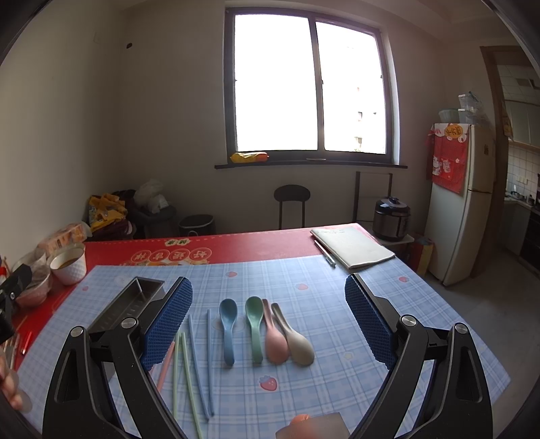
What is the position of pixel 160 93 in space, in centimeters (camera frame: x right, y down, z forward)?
(-74.4, -92.7, 111.8)

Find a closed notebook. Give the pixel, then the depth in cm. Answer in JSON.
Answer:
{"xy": [351, 247], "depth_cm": 60.5}

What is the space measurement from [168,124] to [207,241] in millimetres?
1017

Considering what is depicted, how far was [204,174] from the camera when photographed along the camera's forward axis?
1357 millimetres

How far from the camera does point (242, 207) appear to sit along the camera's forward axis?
145.9cm

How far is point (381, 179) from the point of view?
1492 mm

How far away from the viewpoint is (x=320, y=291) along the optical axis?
0.438 meters

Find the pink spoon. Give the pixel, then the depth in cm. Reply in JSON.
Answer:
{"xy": [275, 338], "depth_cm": 30.8}

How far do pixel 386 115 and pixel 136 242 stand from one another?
6.600 ft

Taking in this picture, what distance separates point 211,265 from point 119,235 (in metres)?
0.670

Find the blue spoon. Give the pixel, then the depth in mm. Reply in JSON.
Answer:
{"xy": [228, 324], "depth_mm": 347}

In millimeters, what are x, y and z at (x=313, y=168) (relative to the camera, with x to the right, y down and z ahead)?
(332, -400, 1423)

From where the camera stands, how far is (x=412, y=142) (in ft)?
4.551

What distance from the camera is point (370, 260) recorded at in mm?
518

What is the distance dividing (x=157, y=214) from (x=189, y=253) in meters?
0.691

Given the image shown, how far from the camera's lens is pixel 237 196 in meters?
1.430

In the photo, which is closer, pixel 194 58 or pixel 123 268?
pixel 123 268

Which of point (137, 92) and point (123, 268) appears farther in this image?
point (137, 92)

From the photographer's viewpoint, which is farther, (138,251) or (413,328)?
(138,251)

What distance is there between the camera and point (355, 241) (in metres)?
0.639
